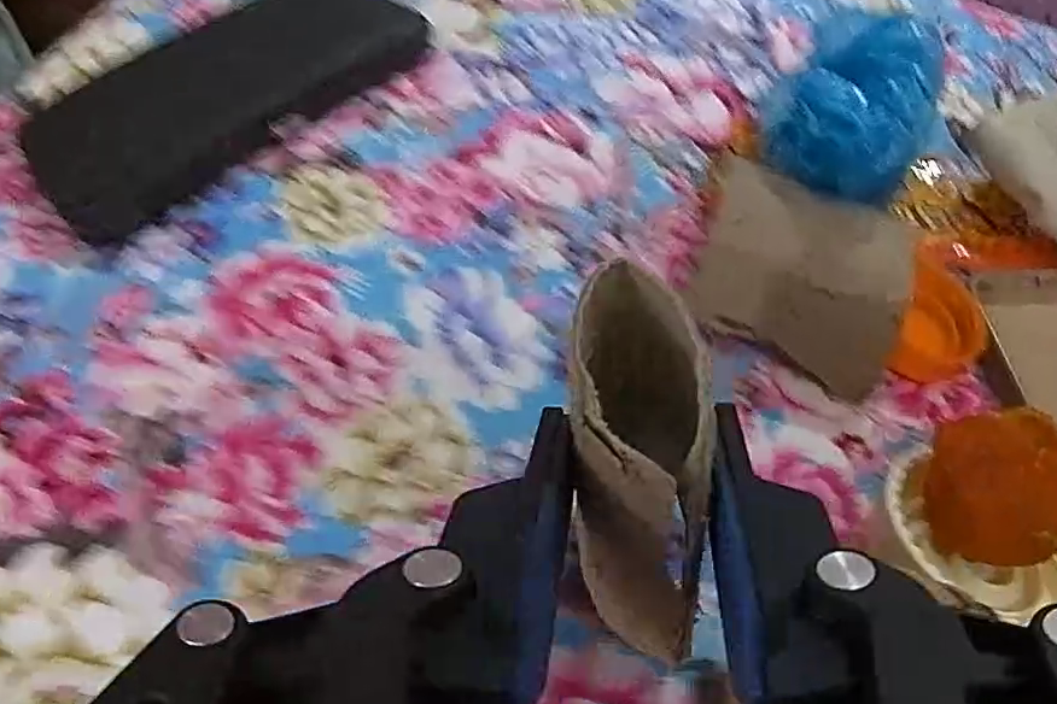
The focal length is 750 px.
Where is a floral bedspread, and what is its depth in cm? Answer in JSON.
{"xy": [22, 446], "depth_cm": 12.7}
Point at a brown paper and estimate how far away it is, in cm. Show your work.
Pixel: (800, 271)
Endpoints: (706, 246), (900, 319)
Span in pixels = √((900 − 706)² + (319 − 246)²) = 207 px
Physical span ≈ 5.2 cm
Distance = focal length × physical span / span in pixels = 750 × 5.2 / 207 = 18.8 cm
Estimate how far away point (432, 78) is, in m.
0.264
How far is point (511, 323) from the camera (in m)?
0.189
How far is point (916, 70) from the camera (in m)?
0.209
